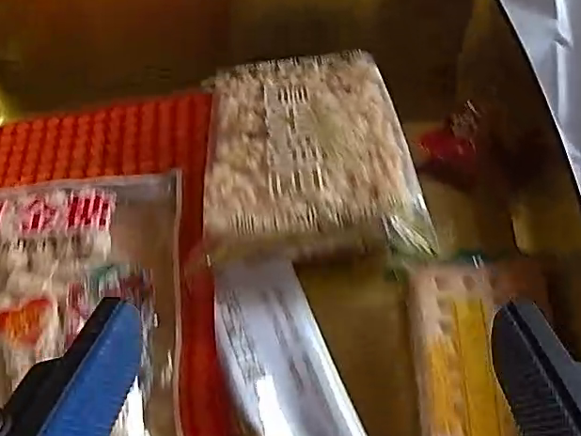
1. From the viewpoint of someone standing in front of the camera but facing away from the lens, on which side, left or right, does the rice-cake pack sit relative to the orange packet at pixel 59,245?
right
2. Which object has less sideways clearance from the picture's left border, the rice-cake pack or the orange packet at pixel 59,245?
the orange packet
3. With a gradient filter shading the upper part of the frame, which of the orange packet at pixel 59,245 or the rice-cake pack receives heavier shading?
the rice-cake pack
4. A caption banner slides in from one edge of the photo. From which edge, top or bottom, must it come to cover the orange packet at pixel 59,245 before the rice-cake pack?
bottom
